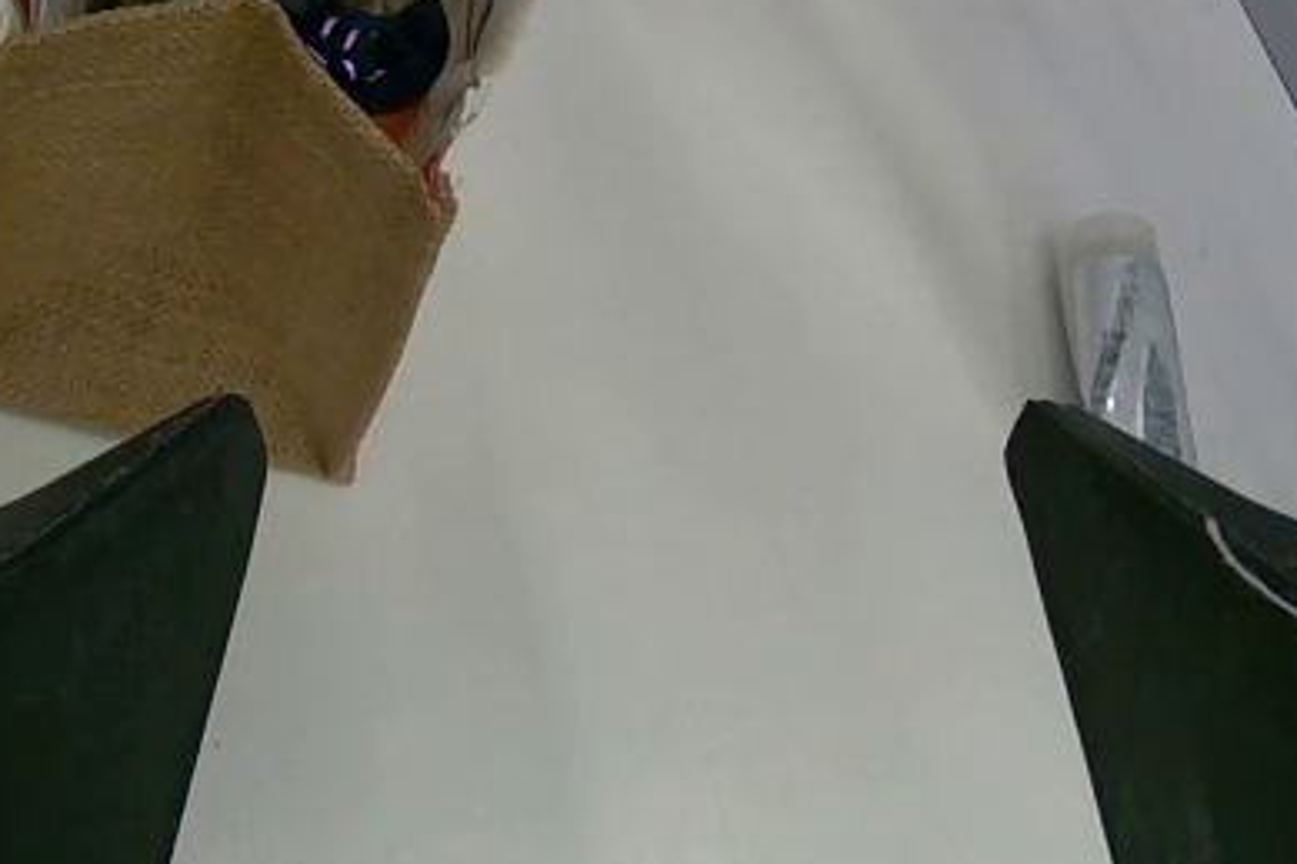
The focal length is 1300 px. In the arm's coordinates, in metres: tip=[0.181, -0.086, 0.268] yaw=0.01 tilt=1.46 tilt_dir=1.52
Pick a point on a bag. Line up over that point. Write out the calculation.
Bag: at (175, 221)
Going straight down, the gripper lands at: (173, 802)
Offset right in the picture ≈ -0.041 m
Offset up in the picture ≈ 0.126 m
Picture right, in the arm's axes = (cos(yaw), sin(yaw)) = (cos(0.01), sin(0.01)) = (1.000, 0.010)
Picture up, in the arm's axes = (-sin(yaw), cos(yaw)) = (-0.010, 1.000)
Move = offset right × picture right + offset up × picture up = -0.041 × (1.000, 0.010) + 0.126 × (-0.010, 1.000) = (-0.042, 0.126) m
New position = tip + move = (0.181, -0.086) + (-0.042, 0.126) = (0.139, 0.040) m
Distance to move = √((-0.042)² + 0.126²) = 0.133 m
Already lined up (within 0.02 m)? 0.133 ≥ 0.02, so no
